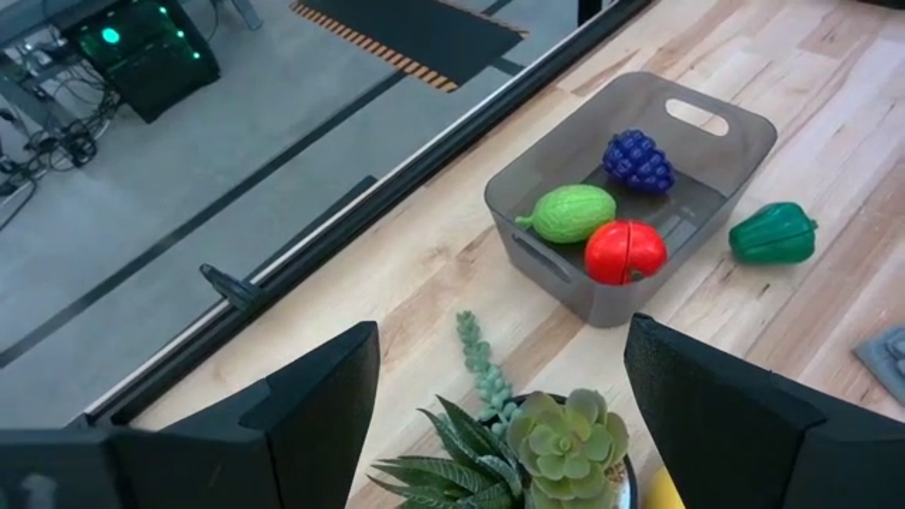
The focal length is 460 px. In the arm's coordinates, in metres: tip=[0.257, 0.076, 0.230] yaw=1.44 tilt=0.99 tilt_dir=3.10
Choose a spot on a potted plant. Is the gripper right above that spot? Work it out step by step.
Potted plant: at (535, 453)
Spot straight below the gripper: (519, 476)
Error right in the picture ~ 0.010 m
Error up in the picture ~ 0.011 m
Picture right, in the arm's axes = (cos(yaw), sin(yaw)) = (cos(1.44), sin(1.44)) = (0.130, 0.991)
Picture up, in the arm's axes = (-sin(yaw), cos(yaw)) = (-0.991, 0.130)
Move = error right * picture right + error up * picture up = 0.010 * (0.130, 0.991) + 0.011 * (-0.991, 0.130) = (-0.010, 0.011) m
Goal = tip + move = (0.257, 0.076) + (-0.010, 0.011) = (0.247, 0.087) m
Length of the move = sqrt((-0.010)**2 + 0.011**2) = 0.015 m
Lined up (within 0.02 m)? 0.015 < 0.02, so yes
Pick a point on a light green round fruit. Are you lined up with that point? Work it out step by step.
Light green round fruit: at (576, 207)
Spot straight below the gripper: (519, 476)
Error right in the picture ~ 0.060 m
Error up in the picture ~ 0.204 m
Picture right, in the arm's axes = (cos(yaw), sin(yaw)) = (cos(1.44), sin(1.44)) = (0.130, 0.991)
Picture up, in the arm's axes = (-sin(yaw), cos(yaw)) = (-0.991, 0.130)
Move = error right * picture right + error up * picture up = 0.060 * (0.130, 0.991) + 0.204 * (-0.991, 0.130) = (-0.194, 0.086) m
Goal = tip + move = (0.257, 0.076) + (-0.194, 0.086) = (0.063, 0.162) m
Length of the move = sqrt((-0.194)**2 + 0.086**2) = 0.212 m
Lined up (within 0.02 m)? 0.212 >= 0.02, so no
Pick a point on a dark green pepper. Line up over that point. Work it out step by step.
Dark green pepper: at (771, 239)
Spot straight below the gripper: (519, 476)
Error right in the picture ~ 0.197 m
Error up in the picture ~ 0.161 m
Picture right, in the arm's axes = (cos(yaw), sin(yaw)) = (cos(1.44), sin(1.44)) = (0.130, 0.991)
Picture up, in the arm's axes = (-sin(yaw), cos(yaw)) = (-0.991, 0.130)
Move = error right * picture right + error up * picture up = 0.197 * (0.130, 0.991) + 0.161 * (-0.991, 0.130) = (-0.134, 0.216) m
Goal = tip + move = (0.257, 0.076) + (-0.134, 0.216) = (0.123, 0.292) m
Length of the move = sqrt((-0.134)**2 + 0.216**2) = 0.254 m
Lined up before moving (within 0.02 m)? 0.254 >= 0.02, so no
